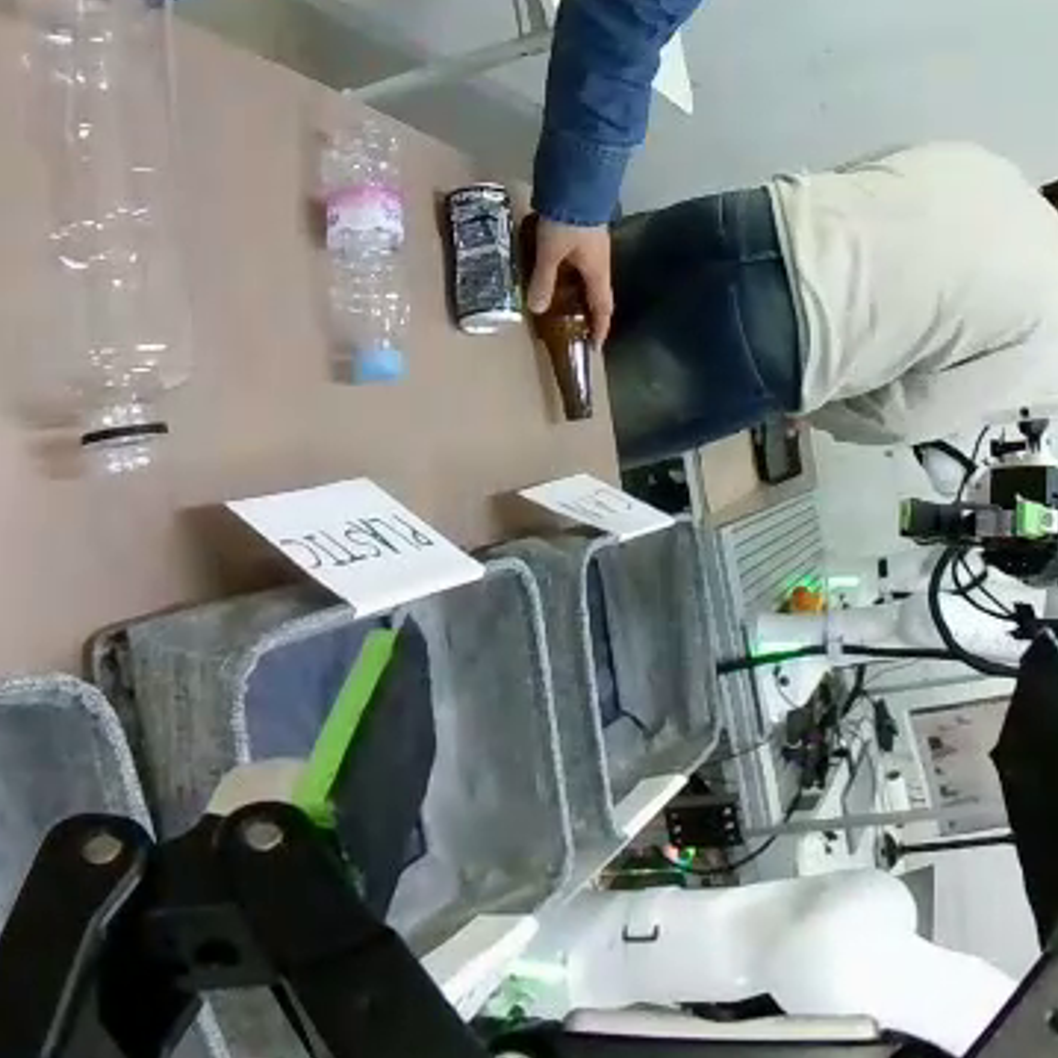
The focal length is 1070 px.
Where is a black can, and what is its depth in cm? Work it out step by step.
Position in the image: (484, 296)
Edge pixels: (479, 183), (487, 331)
Size in pixels = √((487 − 479)² + (331 − 183)²) = 148 px
Physical size ≈ 11.6 cm
Distance = focal length × physical size / size in pixels = 1070 × 11.6 / 148 = 83.9 cm
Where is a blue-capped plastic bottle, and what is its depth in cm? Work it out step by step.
Position in the image: (361, 181)
Edge pixels: (329, 254), (402, 250)
Size in pixels = √((402 − 329)² + (254 − 250)²) = 73 px
Physical size ≈ 4.8 cm
Distance = focal length × physical size / size in pixels = 1070 × 4.8 / 73 = 70.4 cm
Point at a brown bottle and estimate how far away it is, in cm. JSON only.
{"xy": [564, 328], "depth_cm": 92.7}
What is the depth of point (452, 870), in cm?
64.4
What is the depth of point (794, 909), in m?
0.82
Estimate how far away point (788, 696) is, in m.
1.87
